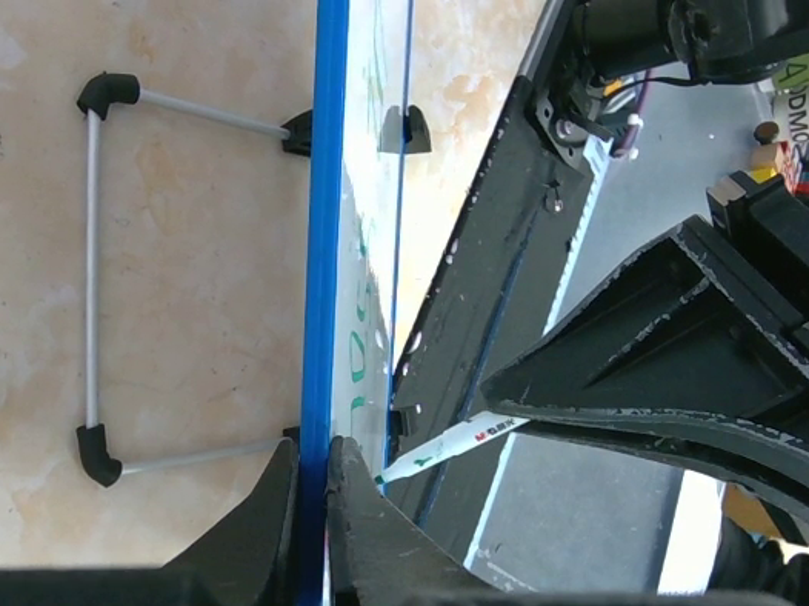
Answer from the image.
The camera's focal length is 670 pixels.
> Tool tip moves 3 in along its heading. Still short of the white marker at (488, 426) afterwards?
No
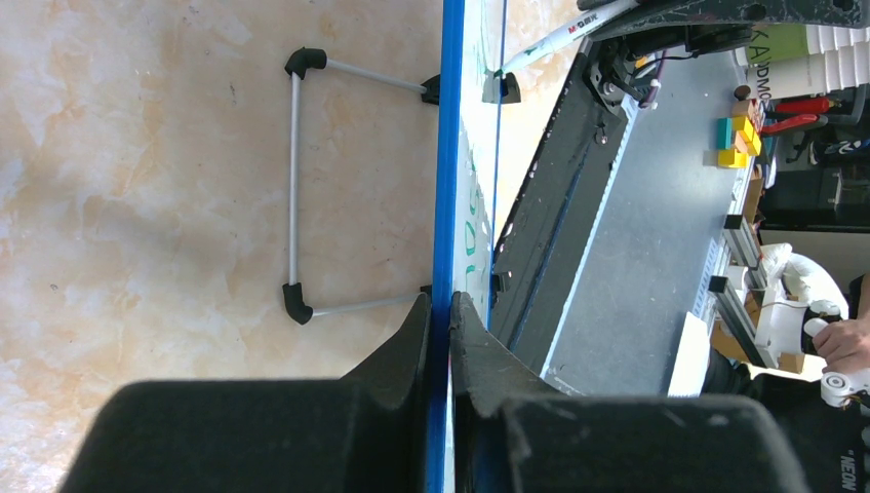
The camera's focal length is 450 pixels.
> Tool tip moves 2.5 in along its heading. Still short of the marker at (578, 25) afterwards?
Yes
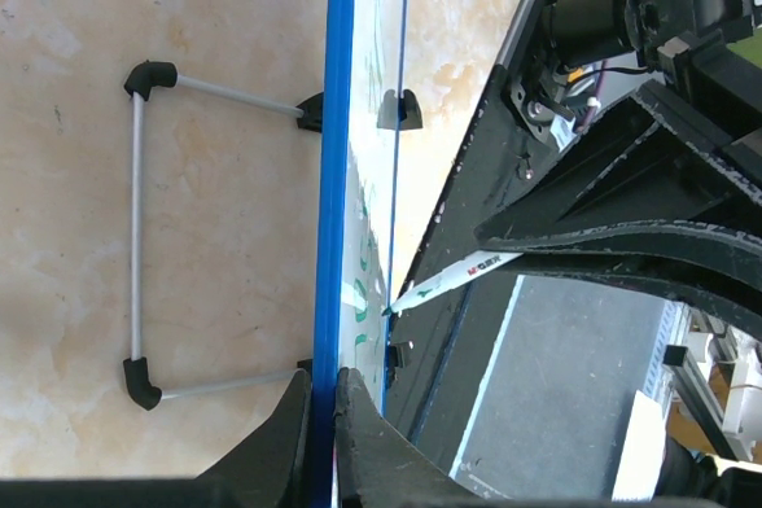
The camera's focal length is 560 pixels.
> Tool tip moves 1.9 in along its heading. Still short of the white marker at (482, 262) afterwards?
Yes
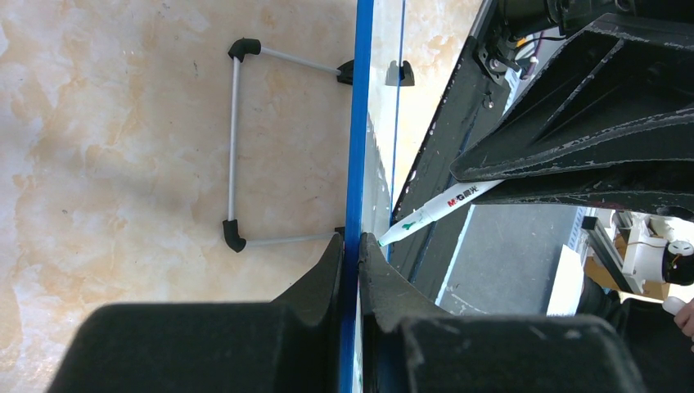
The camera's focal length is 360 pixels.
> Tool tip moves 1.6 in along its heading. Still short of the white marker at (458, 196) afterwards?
No
